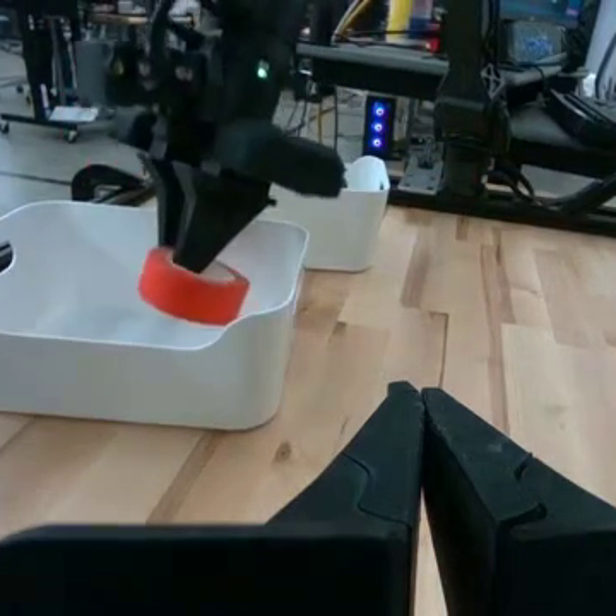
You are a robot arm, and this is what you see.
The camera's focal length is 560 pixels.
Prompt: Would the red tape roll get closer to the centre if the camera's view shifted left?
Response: yes

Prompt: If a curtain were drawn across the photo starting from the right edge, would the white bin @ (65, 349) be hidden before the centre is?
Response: no

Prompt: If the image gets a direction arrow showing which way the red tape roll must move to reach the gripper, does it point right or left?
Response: right

